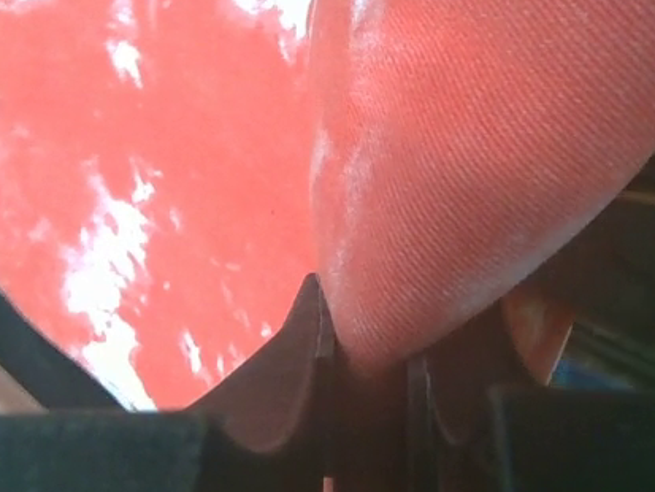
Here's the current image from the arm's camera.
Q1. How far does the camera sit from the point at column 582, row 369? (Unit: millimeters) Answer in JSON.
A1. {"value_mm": 155}

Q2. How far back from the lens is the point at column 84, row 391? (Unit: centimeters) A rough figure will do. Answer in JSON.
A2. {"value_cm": 30}

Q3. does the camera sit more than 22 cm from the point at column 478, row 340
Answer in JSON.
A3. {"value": false}

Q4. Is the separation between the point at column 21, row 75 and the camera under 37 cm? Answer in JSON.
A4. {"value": true}

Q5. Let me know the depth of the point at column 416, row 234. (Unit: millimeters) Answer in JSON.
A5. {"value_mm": 96}

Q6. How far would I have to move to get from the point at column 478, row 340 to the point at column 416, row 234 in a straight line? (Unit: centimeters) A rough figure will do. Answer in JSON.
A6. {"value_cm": 2}

